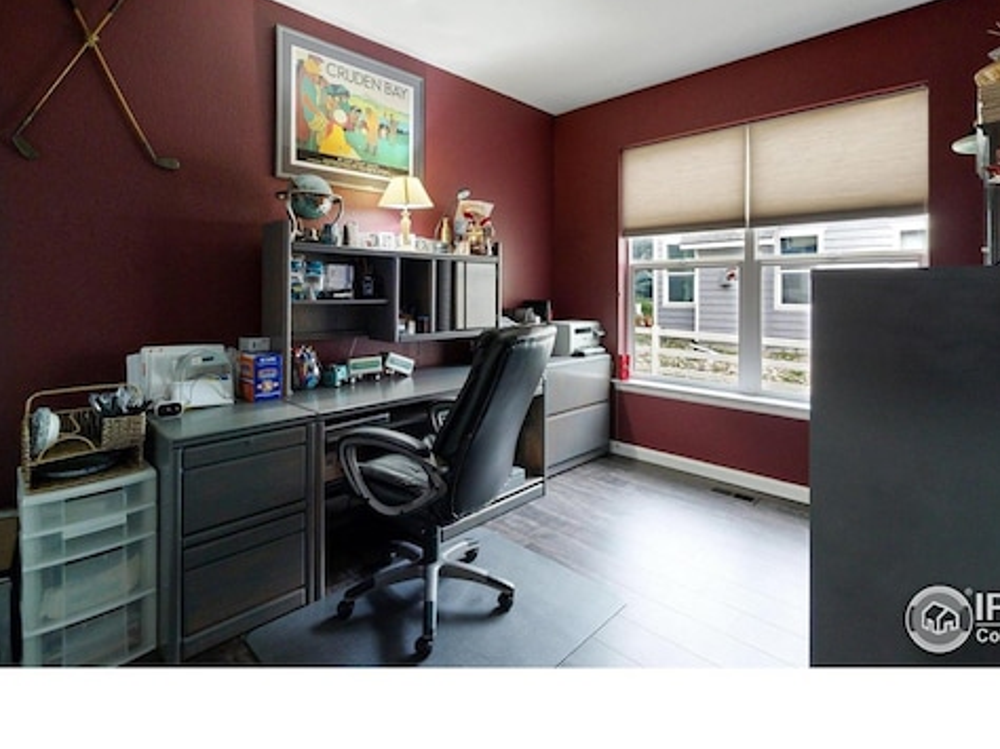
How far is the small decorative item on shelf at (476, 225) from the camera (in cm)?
323.6
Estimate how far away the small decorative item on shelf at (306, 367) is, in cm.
252.5
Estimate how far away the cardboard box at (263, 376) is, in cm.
224.2
